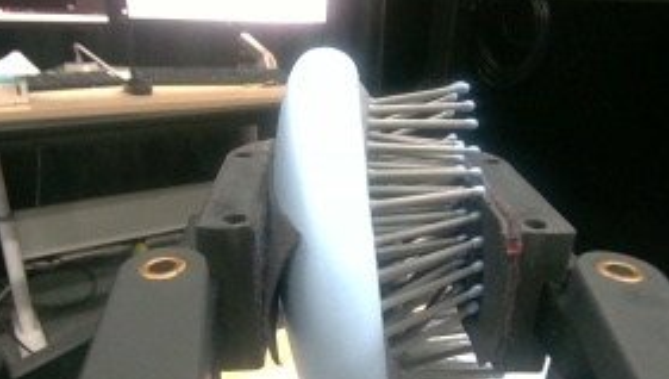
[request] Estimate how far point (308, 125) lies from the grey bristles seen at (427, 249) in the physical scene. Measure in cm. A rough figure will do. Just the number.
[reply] 3
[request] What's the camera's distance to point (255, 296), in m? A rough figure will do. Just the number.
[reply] 0.09
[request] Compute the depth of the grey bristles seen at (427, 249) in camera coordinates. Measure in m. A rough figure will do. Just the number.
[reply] 0.10
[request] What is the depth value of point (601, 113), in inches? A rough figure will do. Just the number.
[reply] 48
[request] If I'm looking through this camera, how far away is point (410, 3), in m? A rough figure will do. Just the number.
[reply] 1.50
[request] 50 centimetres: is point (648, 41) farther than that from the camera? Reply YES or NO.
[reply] YES.
